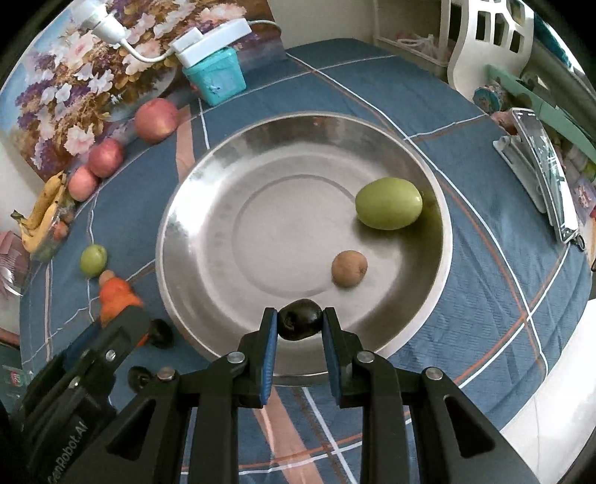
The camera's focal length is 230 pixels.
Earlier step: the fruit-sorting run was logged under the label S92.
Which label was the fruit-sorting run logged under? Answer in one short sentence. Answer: The run was logged under the label S92.
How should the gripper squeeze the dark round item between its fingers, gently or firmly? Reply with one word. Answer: Gently
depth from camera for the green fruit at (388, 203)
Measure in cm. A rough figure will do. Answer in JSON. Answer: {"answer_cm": 14}
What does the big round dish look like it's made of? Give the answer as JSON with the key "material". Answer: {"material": "metal"}
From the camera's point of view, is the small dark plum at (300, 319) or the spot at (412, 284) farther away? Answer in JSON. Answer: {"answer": "spot at (412, 284)"}
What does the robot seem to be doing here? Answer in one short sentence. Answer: It seems to be moving a small dark fruit at a metal dish with its gripper.
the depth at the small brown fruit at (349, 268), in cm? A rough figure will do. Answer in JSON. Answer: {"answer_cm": 15}
